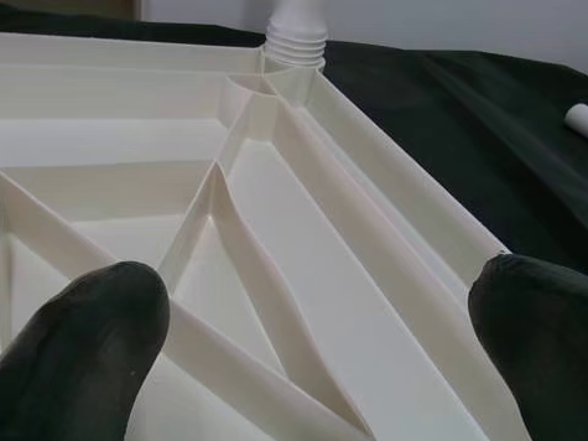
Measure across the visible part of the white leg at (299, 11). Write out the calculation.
Physical size ≈ 3.8 cm
Edge pixels: (274, 11), (323, 12)
Size in pixels = √((323 − 274)² + (12 − 11)²) = 49 px
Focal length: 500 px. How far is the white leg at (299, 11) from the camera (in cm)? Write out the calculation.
Depth = focal length × physical size / size in pixels = 500 × 3.8 / 49 = 38.8 cm
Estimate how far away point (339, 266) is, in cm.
24.1
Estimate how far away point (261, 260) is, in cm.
21.8
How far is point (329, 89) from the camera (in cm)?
36.1
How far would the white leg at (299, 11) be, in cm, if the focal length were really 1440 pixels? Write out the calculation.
Depth = focal length × physical size / size in pixels = 1440 × 3.8 / 49 = 111.7 cm
